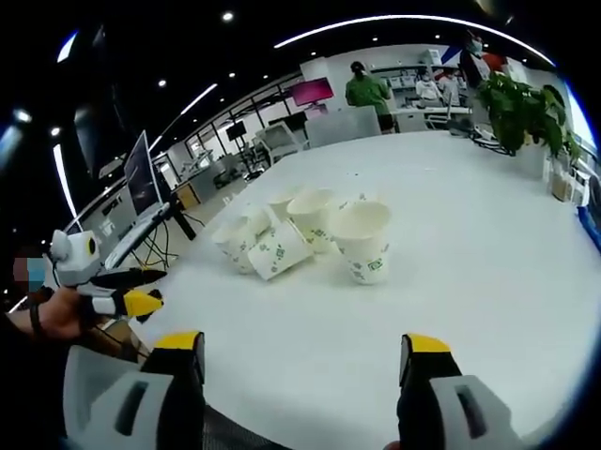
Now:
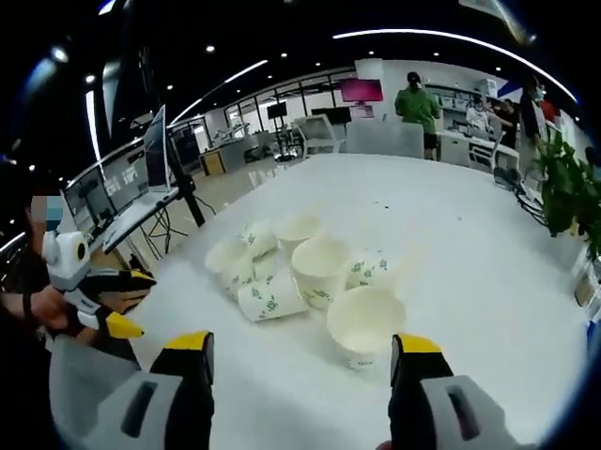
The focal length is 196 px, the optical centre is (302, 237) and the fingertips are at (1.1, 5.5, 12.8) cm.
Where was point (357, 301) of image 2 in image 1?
[355, 210]
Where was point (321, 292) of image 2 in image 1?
[318, 231]
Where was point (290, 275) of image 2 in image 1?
[290, 223]
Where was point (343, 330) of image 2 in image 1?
[349, 238]
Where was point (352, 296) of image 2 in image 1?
[350, 208]
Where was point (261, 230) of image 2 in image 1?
[255, 211]
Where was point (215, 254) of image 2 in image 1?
[219, 233]
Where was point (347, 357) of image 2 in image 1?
[357, 264]
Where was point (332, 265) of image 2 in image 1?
[322, 204]
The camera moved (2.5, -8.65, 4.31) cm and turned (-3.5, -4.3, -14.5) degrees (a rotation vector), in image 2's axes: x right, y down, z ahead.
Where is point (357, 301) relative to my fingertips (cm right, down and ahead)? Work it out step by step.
Match in image 1: (355, 210)
Lens distortion: small
With the camera's turn undone = (355, 210) rotated by (3.5, 4.3, 14.5) degrees = (378, 214)
Disparity in y = 214 - 301 = -87 px
Pixels from centre = 214 - 237 = -23 px
Depth = (focal length × move down - pixels from centre × move ahead) / disparity = (196 × (-8.65) - (-23) × 4.31) / (-87) = (-1695.4 - (-99.13)) / (-87) = -1596.27 / (-87) = 18.3 cm
Right of the camera ≈ 5.5 cm
Down from the camera ≈ 6.4 cm
Offset = (right, down, depth) - fingertips = (5.5, 6.4, 18.3) - (1.1, 5.5, 12.8) = (4.4, 0.9, 5.5) cm
Between the fingers? no
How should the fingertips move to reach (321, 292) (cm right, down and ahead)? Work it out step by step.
Match in image 1: (318, 231)
Lens distortion: small
With the camera's turn undone = (318, 231) rotated by (3.5, 4.3, 14.5) degrees = (335, 225)
Disparity in y = 225 - 292 = -67 px
Pixels from centre = 225 - 237 = -12 px
Depth = (focal length × move down - pixels from centre × move ahead) / disparity = (196 × (-8.65) - (-12) × 4.31) / (-67) = (-1695.4 - (-51.72)) / (-67) = -1643.68 / (-67) = 24.5 cm
Right of the camera ≈ 2.4 cm
Down from the camera ≈ 7.1 cm
Offset = (right, down, depth) - fingertips = (2.4, 7.1, 24.5) - (1.1, 5.5, 12.8) = (1.3, 1.6, 11.7) cm
Between the fingers? no
